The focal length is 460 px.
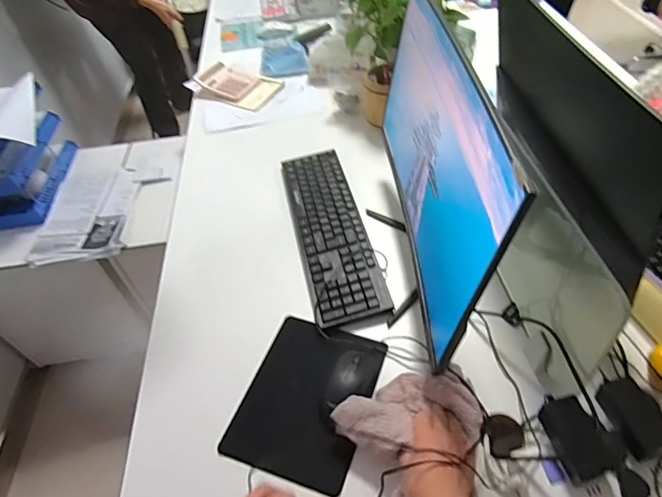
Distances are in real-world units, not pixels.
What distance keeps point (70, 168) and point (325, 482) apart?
1.131 meters

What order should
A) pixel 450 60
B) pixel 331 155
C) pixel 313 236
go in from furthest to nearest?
pixel 331 155 > pixel 313 236 > pixel 450 60

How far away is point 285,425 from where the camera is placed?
669 mm

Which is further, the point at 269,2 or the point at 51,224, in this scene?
the point at 269,2

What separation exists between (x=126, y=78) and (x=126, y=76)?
0.042ft

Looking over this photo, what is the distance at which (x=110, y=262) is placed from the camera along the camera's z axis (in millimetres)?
1175

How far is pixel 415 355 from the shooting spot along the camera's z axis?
0.721 meters

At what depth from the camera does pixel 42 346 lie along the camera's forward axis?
146.9cm

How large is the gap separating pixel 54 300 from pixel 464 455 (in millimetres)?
1306

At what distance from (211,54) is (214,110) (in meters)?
0.320

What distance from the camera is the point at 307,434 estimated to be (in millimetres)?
656

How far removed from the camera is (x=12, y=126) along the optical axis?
1.095 m

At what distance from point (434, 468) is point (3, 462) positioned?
130.1 centimetres

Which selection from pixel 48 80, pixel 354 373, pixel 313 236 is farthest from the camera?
pixel 48 80

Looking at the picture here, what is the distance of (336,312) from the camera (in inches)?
29.69

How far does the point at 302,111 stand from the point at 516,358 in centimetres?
77.5

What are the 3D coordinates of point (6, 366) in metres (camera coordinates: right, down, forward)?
(-0.887, 0.315, 1.391)

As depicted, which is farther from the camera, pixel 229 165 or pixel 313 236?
pixel 229 165

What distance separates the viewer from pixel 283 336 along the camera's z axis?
758 millimetres

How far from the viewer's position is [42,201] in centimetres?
122.0

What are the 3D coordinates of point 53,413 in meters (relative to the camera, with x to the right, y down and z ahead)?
(-0.806, 0.473, 1.488)

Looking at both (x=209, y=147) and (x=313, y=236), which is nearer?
(x=313, y=236)

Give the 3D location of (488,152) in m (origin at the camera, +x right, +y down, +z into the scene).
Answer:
(0.157, -0.095, 0.436)
